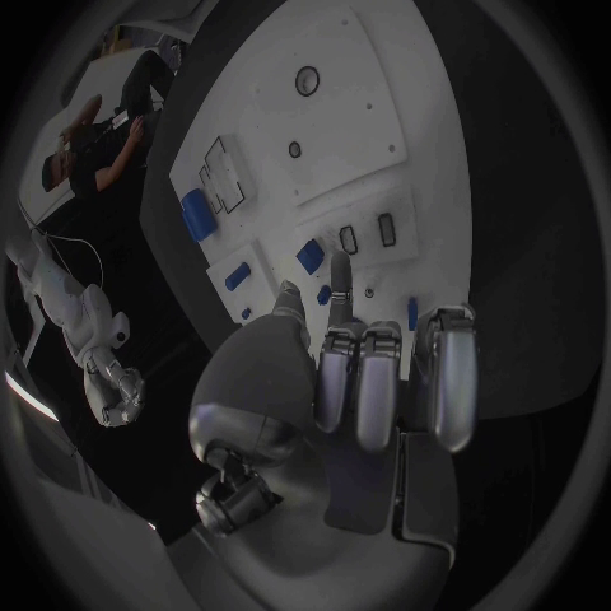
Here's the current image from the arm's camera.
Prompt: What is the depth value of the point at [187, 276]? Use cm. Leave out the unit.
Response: 40.3

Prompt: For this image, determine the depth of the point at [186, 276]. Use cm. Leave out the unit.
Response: 40.9

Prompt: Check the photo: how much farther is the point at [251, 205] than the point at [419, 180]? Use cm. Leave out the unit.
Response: 8.8

